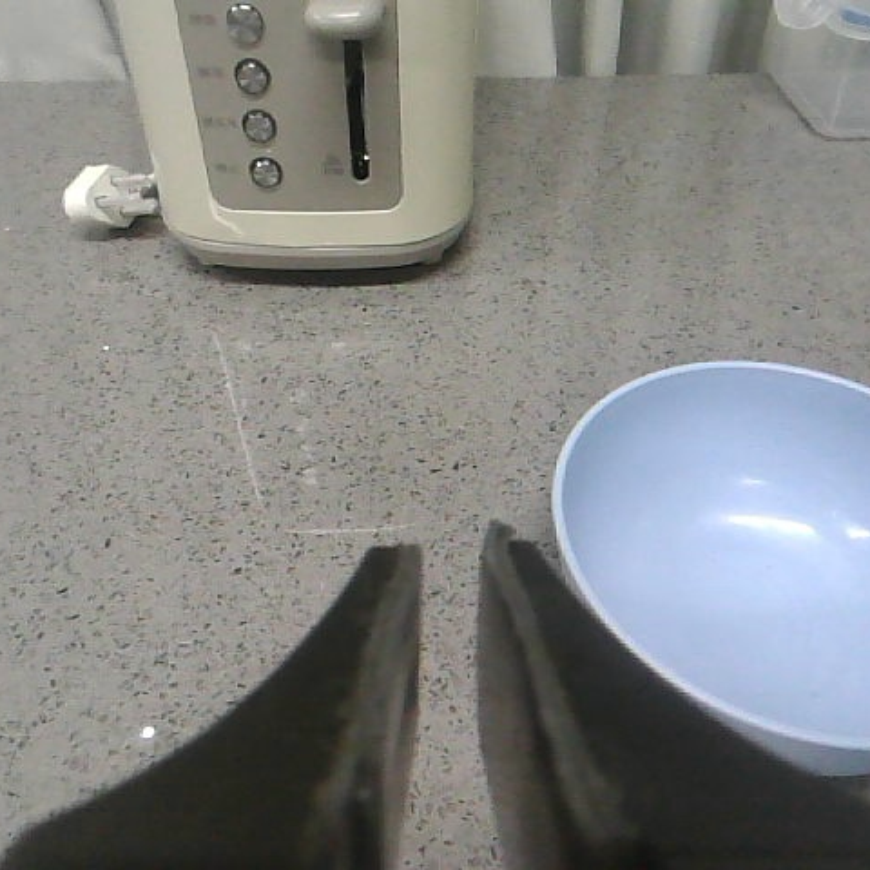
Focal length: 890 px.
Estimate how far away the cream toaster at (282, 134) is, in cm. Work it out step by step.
Actual size ≈ 14.0 cm
Edge pixels: (145, 134), (472, 134)
Size in the image = 472 − 145 = 327 px
Distance = focal length × actual size ÷ size in the image = 890 × 14.0 ÷ 327 = 38.1 cm
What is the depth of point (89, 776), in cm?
24.9
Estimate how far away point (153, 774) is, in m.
0.065
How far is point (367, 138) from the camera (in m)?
0.370
